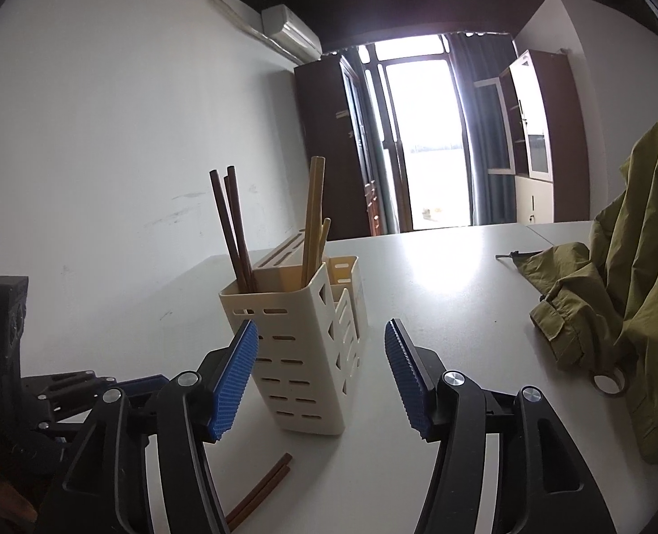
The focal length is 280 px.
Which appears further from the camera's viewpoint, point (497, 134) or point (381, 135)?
point (381, 135)

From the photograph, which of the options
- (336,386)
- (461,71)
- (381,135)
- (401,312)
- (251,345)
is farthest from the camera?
(381,135)

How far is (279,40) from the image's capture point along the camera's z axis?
63.91 inches

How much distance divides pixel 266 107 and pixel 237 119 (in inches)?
15.28

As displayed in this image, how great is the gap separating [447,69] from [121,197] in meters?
3.355

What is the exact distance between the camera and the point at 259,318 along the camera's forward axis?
191 mm

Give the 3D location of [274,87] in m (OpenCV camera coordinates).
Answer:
(-0.402, -1.331, 1.715)

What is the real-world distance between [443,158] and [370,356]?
314.5 cm

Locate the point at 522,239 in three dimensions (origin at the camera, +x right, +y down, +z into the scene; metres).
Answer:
(0.505, -0.070, 0.589)

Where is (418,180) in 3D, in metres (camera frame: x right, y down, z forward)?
(1.081, -1.042, 3.087)

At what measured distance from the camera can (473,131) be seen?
2.425 m

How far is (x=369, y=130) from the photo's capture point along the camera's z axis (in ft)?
9.041

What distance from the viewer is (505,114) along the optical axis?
2047 millimetres

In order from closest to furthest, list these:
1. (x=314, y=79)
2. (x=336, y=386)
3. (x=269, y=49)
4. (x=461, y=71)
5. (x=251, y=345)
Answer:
1. (x=251, y=345)
2. (x=336, y=386)
3. (x=269, y=49)
4. (x=314, y=79)
5. (x=461, y=71)

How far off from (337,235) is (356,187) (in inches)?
18.11

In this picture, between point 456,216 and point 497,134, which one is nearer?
point 497,134

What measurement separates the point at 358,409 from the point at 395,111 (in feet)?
11.019

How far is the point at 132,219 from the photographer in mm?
757

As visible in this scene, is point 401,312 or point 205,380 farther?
point 401,312

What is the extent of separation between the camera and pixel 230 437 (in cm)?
24.2

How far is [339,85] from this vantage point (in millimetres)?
1881

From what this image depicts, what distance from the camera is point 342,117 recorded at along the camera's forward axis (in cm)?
198.5

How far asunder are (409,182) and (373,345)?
3.141 m
